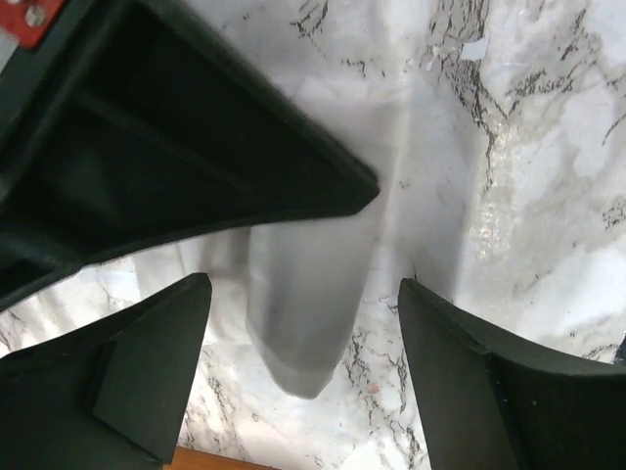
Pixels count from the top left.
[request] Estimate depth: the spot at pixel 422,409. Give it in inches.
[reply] It's 4.4 in away.
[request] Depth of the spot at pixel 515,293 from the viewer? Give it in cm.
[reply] Looks like 14.4 cm.
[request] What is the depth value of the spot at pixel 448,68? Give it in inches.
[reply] The camera is 4.6 in from the spot at pixel 448,68.
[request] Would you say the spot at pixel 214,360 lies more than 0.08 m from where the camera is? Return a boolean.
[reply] True
